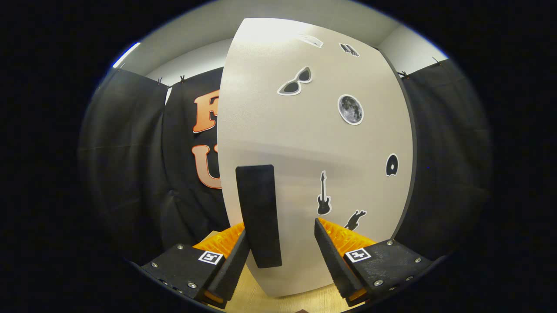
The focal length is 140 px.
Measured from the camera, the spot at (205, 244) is 8.1cm away.
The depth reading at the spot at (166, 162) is 68.5cm.
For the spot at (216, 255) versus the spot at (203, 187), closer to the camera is the spot at (216, 255).
